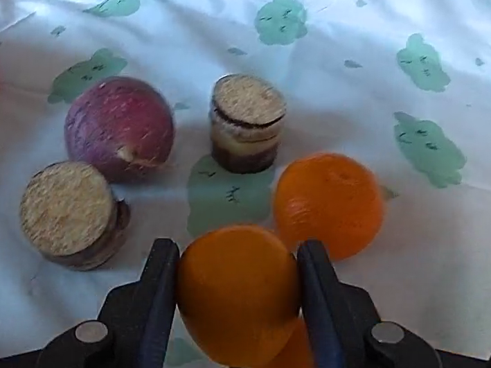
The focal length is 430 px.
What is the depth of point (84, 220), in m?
0.140
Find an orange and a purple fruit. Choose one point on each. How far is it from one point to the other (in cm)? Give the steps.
Orange: pixel (327, 197), depth ≈ 16.0 cm
Purple fruit: pixel (120, 128), depth ≈ 17.2 cm
Difference in the image plane ≈ 8.8 cm
Depth difference = 17.2 - 16.0 = 1.2 cm
Straight-line distance = sqrt(difference in the image plane^2 + depth difference^2) = sqrt(8.8^2 + 1.2^2) = 8.9 cm
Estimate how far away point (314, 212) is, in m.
0.160
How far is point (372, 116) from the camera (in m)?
0.249
